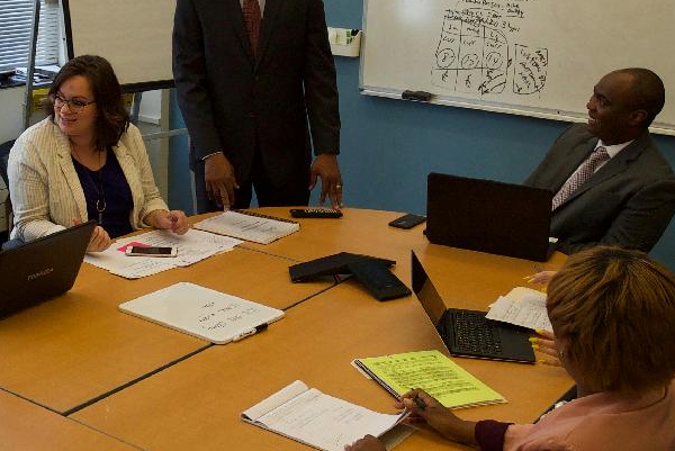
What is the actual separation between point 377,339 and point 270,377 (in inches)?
14.2

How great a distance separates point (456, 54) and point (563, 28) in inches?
19.1

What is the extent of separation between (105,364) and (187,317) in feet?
1.06

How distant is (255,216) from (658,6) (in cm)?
192

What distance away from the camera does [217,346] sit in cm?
233

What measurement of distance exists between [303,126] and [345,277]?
4.26ft

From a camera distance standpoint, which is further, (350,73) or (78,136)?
(350,73)

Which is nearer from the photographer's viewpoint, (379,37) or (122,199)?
(122,199)

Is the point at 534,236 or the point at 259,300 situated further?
the point at 534,236

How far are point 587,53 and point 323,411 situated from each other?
9.26 ft

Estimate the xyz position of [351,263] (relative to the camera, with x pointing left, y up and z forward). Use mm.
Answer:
(-33, -106, 2856)

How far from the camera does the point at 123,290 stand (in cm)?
263

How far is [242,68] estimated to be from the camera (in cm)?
384

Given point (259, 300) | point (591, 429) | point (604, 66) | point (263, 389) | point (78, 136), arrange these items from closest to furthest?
point (591, 429)
point (263, 389)
point (259, 300)
point (78, 136)
point (604, 66)

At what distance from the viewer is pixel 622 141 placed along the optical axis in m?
3.26

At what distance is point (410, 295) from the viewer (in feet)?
9.06

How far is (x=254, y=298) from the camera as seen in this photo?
2650 millimetres

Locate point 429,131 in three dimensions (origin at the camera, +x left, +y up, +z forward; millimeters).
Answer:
(-415, 443, 4892)

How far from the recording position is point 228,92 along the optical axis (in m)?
3.88

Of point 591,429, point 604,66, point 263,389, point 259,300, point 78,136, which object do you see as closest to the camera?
point 591,429

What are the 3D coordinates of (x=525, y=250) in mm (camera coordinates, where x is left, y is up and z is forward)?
(-554, -75, 3184)

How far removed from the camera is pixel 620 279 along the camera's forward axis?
1649 mm

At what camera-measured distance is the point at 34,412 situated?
1.93m
